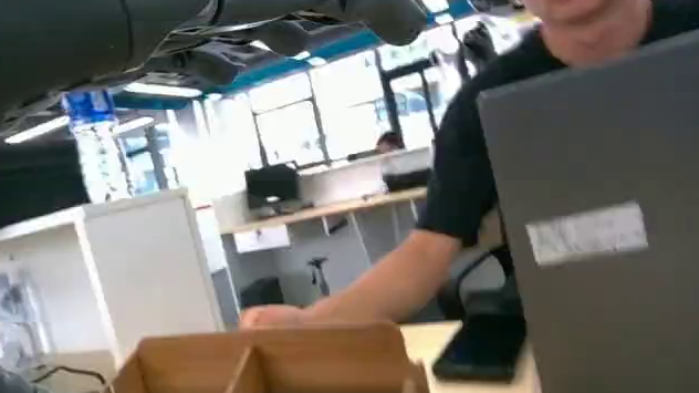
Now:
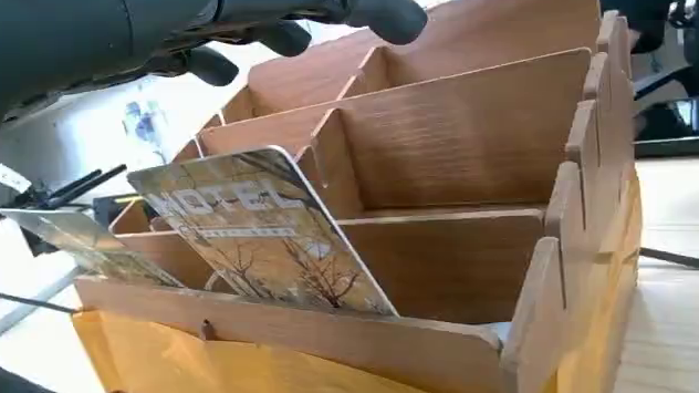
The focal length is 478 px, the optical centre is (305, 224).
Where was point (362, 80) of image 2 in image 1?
[240, 386]
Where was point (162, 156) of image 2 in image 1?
[28, 329]
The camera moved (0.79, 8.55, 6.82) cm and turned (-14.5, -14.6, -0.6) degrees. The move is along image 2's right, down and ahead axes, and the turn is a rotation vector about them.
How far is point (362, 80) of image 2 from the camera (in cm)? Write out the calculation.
Match in image 1: (240, 386)
Lens distortion: small
With the camera's turn undone = (240, 386) rotated by (14.5, 14.6, 0.6) degrees = (362, 258)
Shift in y = 258 - 80 = 178 px
Pixels from centre = 258 - 224 = 34 px
Depth = (focal length * move down - pixels from centre * move ahead) / shift = (478 * 8.55 - 34 * 6.82) / 178 = (4086.9 - 231.88) / 178 = 3855.02 / 178 = 21.7 cm
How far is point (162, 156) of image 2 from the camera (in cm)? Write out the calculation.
Match in image 1: (28, 329)
Lens distortion: small
With the camera's turn undone = (28, 329) rotated by (14.5, 14.6, 0.6) degrees = (176, 200)
Shift in y = 200 - 156 = 44 px
Pixels from centre = 200 - 224 = -24 px
Depth = (focal length * move down - pixels from centre * move ahead) / shift = (478 * 8.55 - (-24) * 6.82) / 44 = (4086.9 - (-163.68)) / 44 = 4250.58 / 44 = 96.6 cm
